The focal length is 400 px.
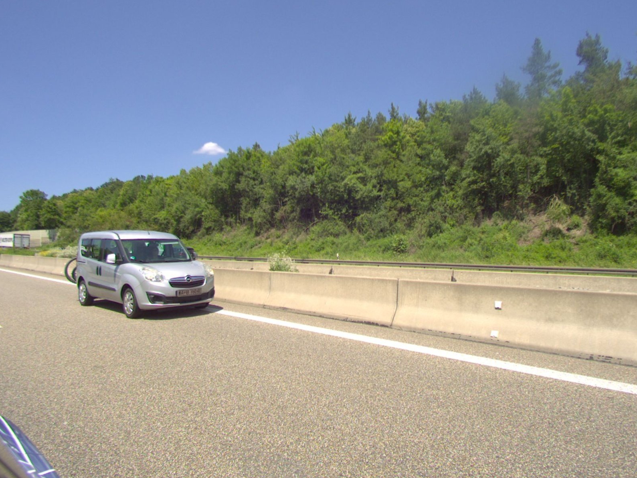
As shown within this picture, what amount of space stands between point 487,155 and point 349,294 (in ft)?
107

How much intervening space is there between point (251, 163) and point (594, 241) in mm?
46418

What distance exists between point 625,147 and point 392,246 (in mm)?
19083

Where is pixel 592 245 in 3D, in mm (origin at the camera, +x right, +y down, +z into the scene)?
(18746, 444, 26790)

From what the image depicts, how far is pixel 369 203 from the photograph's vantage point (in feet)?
140

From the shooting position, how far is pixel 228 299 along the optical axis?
33.6ft

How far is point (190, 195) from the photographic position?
6813 centimetres

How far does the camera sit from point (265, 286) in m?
9.49

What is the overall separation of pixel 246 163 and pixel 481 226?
38.2 metres

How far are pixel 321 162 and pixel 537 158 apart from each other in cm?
2503

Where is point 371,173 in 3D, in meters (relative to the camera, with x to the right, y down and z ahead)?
(5.88, -6.99, 43.61)

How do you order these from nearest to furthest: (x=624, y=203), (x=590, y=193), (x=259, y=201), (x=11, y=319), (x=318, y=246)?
(x=11, y=319)
(x=624, y=203)
(x=590, y=193)
(x=318, y=246)
(x=259, y=201)

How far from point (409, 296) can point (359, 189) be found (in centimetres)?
3588

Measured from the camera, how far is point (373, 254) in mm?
38189

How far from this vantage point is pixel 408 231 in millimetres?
38530

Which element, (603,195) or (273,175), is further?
(273,175)

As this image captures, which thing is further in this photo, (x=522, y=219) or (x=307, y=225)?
(x=307, y=225)

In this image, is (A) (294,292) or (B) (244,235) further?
(B) (244,235)

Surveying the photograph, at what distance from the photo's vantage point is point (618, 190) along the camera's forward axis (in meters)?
27.3

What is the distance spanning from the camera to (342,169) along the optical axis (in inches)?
1847

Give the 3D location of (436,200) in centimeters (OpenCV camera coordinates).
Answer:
(1134, -359, 3807)

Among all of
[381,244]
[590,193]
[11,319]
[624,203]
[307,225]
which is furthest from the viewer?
[307,225]

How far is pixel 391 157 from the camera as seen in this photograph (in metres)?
42.9
